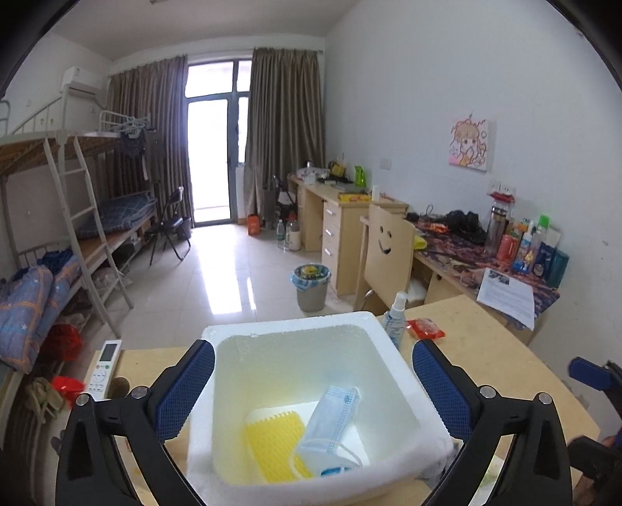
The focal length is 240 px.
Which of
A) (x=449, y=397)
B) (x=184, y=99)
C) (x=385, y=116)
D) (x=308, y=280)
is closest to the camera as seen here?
(x=449, y=397)

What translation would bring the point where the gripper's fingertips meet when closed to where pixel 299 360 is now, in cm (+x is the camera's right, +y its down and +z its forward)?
(-1.4, 6.3, 11.8)

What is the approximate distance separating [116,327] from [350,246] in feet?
6.26

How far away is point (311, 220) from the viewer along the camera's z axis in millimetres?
2460

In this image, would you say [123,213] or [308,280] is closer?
[308,280]

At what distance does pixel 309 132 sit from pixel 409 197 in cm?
219.7

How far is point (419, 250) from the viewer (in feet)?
2.81

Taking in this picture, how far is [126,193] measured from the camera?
2.63 meters

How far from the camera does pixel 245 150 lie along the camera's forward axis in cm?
302.3

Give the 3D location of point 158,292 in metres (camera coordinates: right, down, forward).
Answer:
(-1.372, 0.192, 1.798)

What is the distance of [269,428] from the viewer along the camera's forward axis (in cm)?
24.5

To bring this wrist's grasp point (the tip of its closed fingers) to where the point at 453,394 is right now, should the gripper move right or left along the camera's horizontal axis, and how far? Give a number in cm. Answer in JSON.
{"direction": "right", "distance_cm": 5.0}

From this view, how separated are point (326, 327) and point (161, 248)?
3.13m

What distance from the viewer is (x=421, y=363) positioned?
0.10 meters

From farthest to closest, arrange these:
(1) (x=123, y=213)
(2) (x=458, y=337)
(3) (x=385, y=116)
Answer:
(1) (x=123, y=213)
(3) (x=385, y=116)
(2) (x=458, y=337)

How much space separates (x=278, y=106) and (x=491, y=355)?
3605 mm

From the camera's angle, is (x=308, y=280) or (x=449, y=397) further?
(x=308, y=280)

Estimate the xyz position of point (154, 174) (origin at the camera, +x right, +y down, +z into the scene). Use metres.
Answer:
(-2.126, -1.288, 2.520)

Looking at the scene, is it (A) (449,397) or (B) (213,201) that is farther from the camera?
(B) (213,201)

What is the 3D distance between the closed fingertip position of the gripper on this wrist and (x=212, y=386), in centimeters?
10.2

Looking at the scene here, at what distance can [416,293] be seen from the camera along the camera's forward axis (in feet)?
3.06

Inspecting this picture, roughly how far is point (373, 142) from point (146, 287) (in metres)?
2.54

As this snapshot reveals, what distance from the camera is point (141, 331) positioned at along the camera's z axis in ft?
4.45

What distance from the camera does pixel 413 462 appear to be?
10.9 cm

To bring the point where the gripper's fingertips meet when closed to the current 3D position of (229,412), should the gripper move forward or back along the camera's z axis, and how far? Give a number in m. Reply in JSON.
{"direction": "forward", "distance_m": 0.060}

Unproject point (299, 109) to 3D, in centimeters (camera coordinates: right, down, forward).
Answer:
(-19.5, -233.0, 290.7)

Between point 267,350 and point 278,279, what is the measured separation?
1908mm
